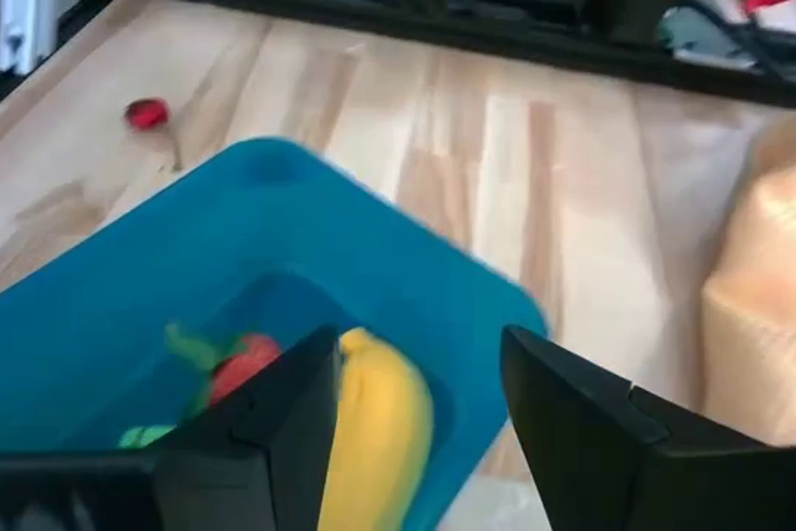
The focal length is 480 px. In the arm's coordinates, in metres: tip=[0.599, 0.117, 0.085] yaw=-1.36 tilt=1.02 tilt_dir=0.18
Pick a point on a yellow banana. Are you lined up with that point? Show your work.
Yellow banana: pixel (382, 421)
Going straight down, the gripper lands at: (408, 429)
Gap right in the picture ≈ -0.009 m
Gap up in the picture ≈ 0.002 m
Picture right, in the arm's axes = (cos(yaw), sin(yaw)) = (cos(-1.36), sin(-1.36)) = (0.209, -0.978)
Picture up, in the arm's axes = (-sin(yaw), cos(yaw)) = (0.978, 0.209)
Move = gap right × picture right + gap up × picture up = -0.009 × (0.209, -0.978) + 0.002 × (0.978, 0.209) = (0.000, 0.009) m
Target = tip + move = (0.599, 0.117) + (0.000, 0.009) = (0.599, 0.126) m
Length of the move = √(0.000² + 0.009²) = 0.009 m
Lined up (within 0.02 m)? 0.009 < 0.02, so yes
